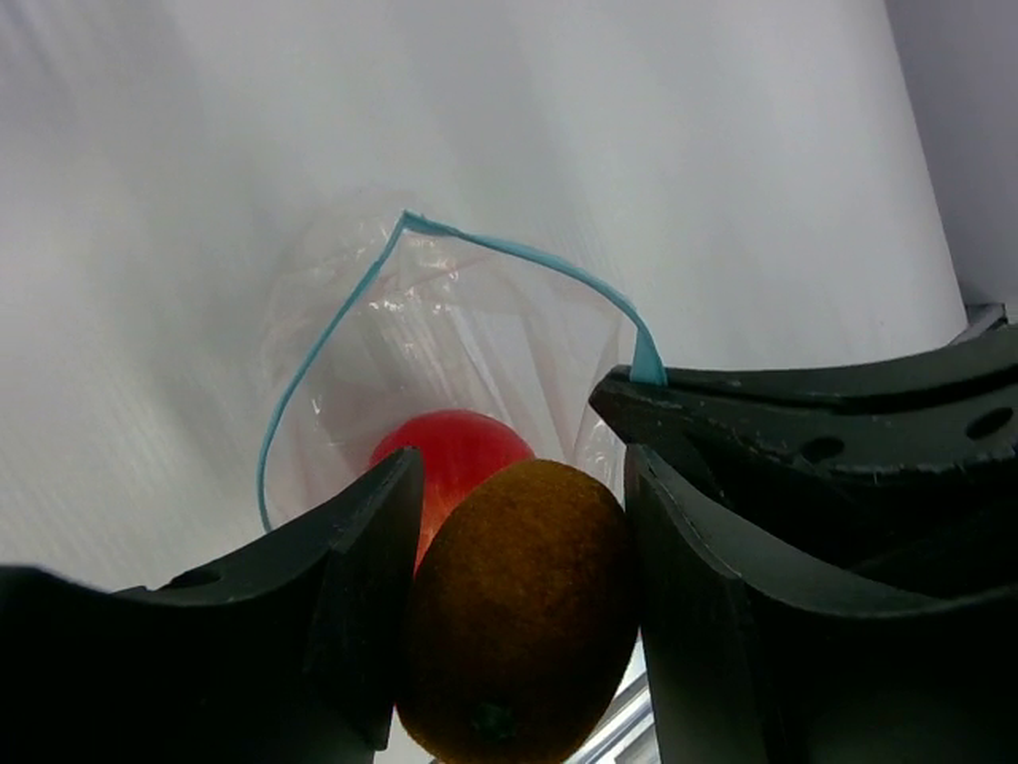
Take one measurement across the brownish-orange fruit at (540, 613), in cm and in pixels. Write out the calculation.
Real size ≈ 4.3 cm
Edge pixels: (407, 607), (636, 618)
Size in the image = √((636 - 407)² + (618 - 607)²) = 229 px
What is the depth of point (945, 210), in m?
0.537
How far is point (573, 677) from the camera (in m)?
0.106
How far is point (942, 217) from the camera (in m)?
0.541
